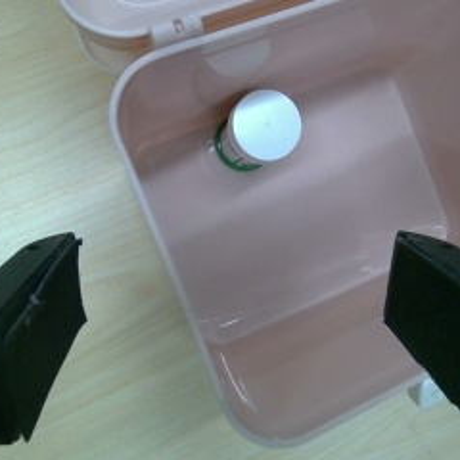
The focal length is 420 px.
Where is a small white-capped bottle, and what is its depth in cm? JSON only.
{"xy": [257, 131], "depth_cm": 23.0}
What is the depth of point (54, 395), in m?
0.267
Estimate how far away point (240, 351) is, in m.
0.273
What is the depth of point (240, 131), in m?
0.229
